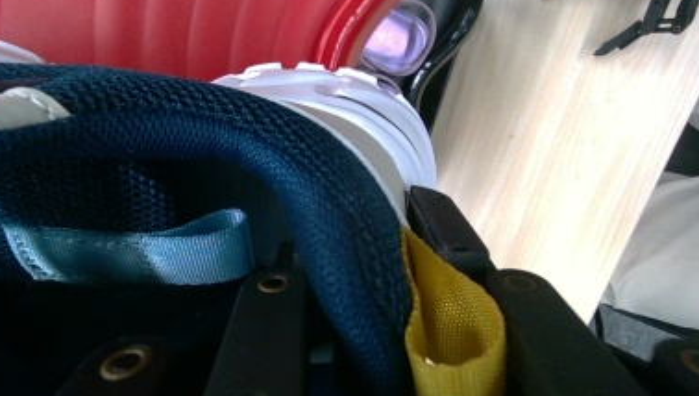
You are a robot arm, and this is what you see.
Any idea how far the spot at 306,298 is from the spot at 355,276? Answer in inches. 0.4 in
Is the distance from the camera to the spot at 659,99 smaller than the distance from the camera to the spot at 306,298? no
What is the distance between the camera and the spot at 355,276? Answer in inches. 2.8 in
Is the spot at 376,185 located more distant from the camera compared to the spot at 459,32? no
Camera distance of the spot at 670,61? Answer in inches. 15.8 in
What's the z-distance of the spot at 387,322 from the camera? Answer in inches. 2.7 in
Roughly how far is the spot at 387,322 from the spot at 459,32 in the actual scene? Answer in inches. 13.5 in
